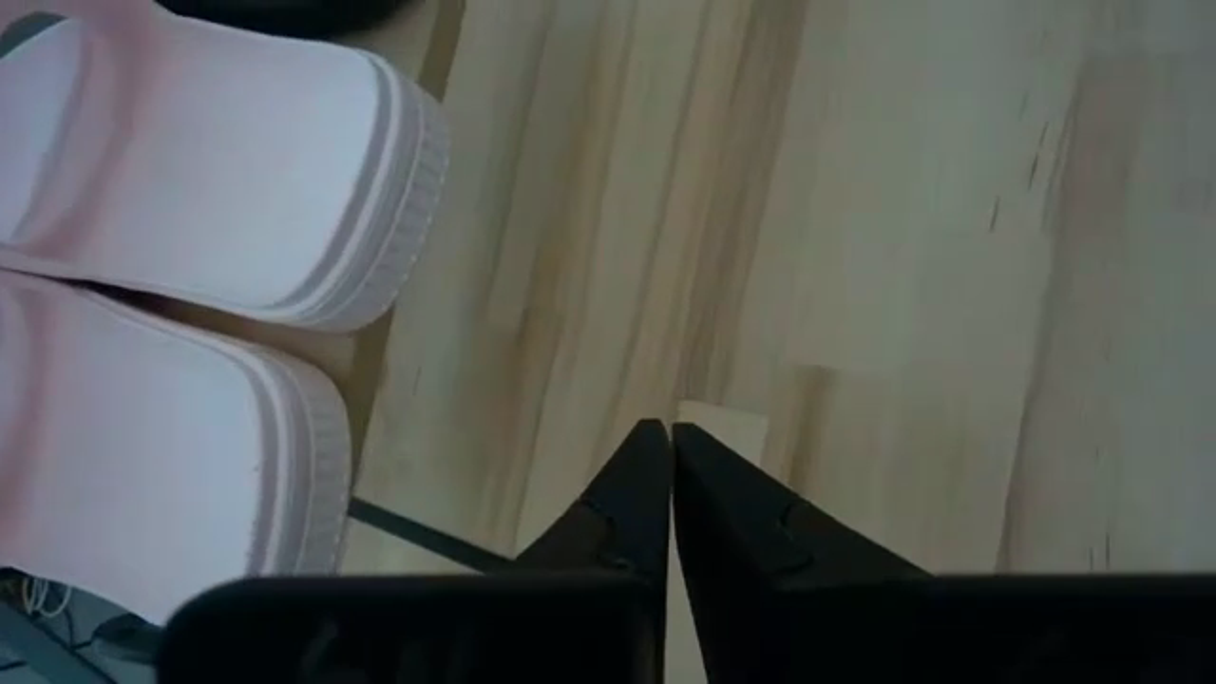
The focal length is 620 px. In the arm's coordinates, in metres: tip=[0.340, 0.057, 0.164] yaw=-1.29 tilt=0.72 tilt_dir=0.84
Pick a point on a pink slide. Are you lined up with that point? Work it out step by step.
Pink slide: at (175, 439)
Going straight down, the gripper lands at: (807, 480)
Error right in the picture ≈ -0.137 m
Error up in the picture ≈ 0.008 m
Picture right, in the arm's axes = (cos(yaw), sin(yaw)) = (cos(-1.29), sin(-1.29)) = (0.277, -0.961)
Picture up, in the arm's axes = (-sin(yaw), cos(yaw)) = (0.961, 0.277)
Move = error right × picture right + error up × picture up = -0.137 × (0.277, -0.961) + 0.008 × (0.961, 0.277) = (-0.030, 0.134) m
Goal = tip + move = (0.340, 0.057) + (-0.030, 0.134) = (0.310, 0.191) m
Distance to move = √((-0.030)² + 0.134²) = 0.137 m
Lined up (within 0.02 m)? 0.137 ≥ 0.02, so no
